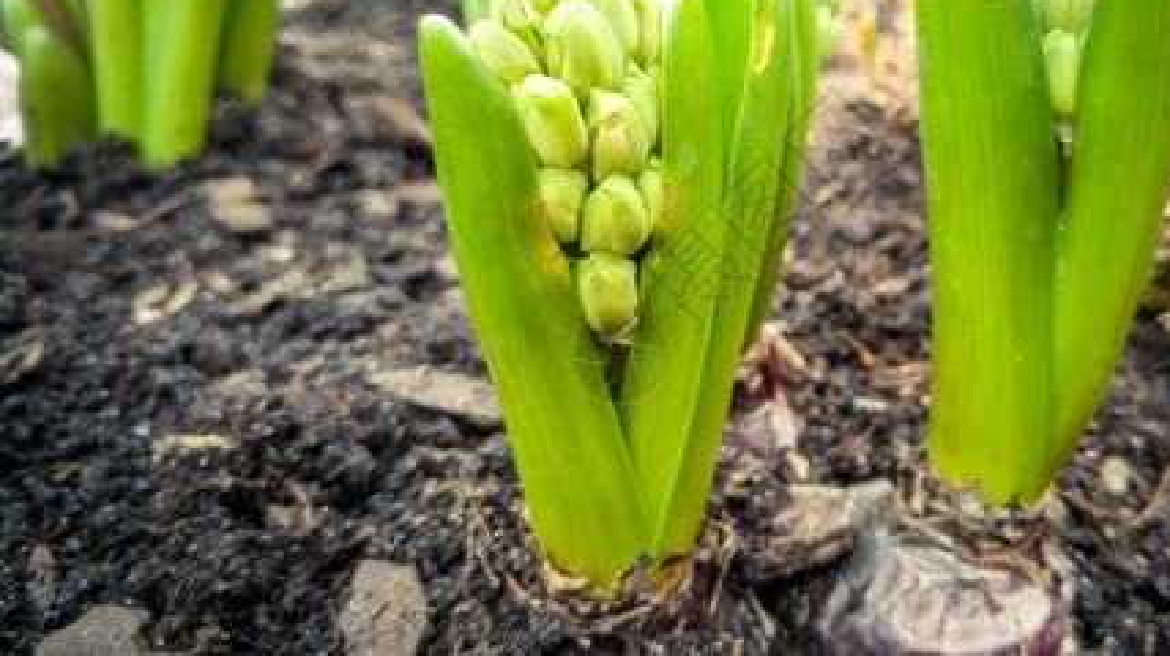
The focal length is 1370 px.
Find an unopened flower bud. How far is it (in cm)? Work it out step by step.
Pixel: (583, 47)
Edge pixels: (561, 4), (600, 88)
Span in the image = sqrt((600 - 561)^2 + (88 - 4)^2) = 93 px
Actual span ≈ 1.4 cm
Distance from the camera = focal length * actual span / span in the image = 1370 * 1.4 / 93 = 20.6 cm
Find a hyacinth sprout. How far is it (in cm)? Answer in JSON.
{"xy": [619, 195], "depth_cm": 20.4}
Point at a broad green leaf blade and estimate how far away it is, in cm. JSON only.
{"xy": [750, 165], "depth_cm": 21.3}
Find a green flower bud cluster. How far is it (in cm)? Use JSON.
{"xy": [583, 97], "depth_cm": 20.5}
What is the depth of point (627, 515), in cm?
23.1
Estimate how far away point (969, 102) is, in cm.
23.0
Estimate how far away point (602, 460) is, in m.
0.224
